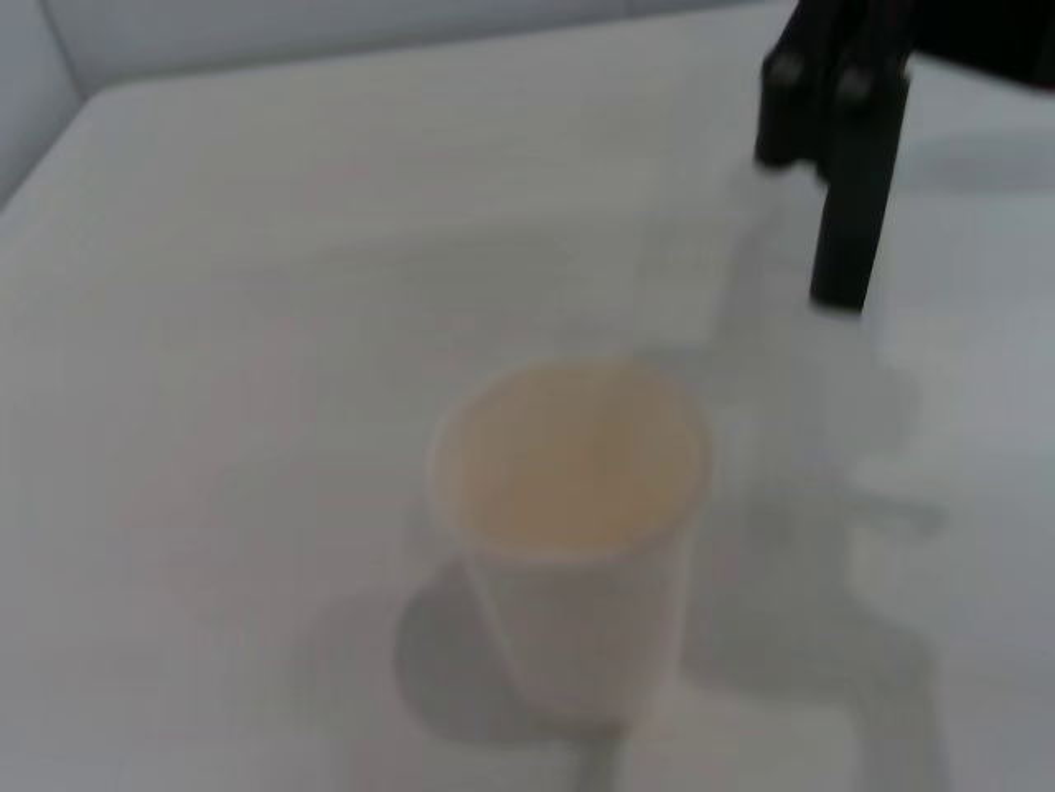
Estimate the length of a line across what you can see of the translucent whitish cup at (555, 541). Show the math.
Real span: about 9.8 cm
Edges: (529, 702), (586, 362)
Span in pixels = sqrt((586 - 529)^2 + (702 - 362)^2) = 345 px
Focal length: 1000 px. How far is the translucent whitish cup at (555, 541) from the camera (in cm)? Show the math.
Depth = focal length * real span / span in pixels = 1000 * 9.8 / 345 = 28.4 cm
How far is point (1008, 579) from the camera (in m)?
0.306
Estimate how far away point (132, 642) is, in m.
0.326
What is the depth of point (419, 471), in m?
0.372
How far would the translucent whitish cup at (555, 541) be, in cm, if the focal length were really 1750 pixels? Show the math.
Depth = focal length * real span / span in pixels = 1750 * 9.8 / 345 = 49.7 cm
